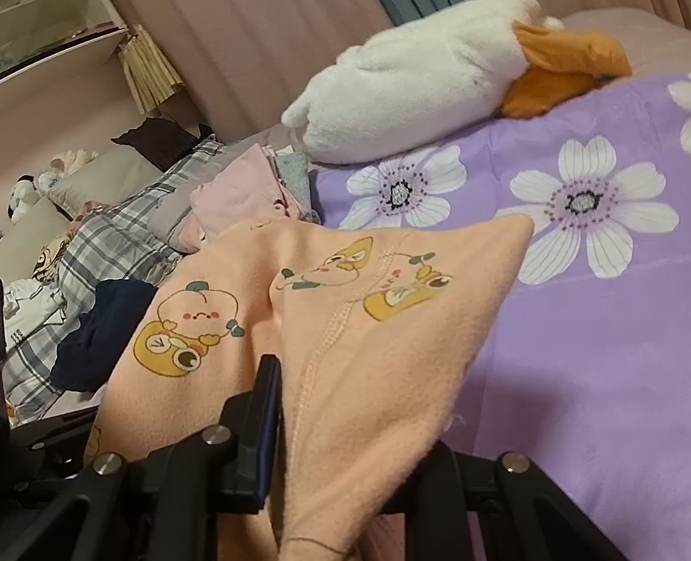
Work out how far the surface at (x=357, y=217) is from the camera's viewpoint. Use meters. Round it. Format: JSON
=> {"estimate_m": 0.61}
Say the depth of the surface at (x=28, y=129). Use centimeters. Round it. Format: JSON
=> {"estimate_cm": 99}
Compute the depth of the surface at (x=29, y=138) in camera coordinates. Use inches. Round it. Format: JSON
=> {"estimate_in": 39}
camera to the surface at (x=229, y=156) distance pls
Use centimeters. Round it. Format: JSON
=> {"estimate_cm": 116}
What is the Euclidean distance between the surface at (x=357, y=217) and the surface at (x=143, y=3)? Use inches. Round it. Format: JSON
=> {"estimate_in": 65}
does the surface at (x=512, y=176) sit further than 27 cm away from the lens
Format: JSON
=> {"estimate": true}
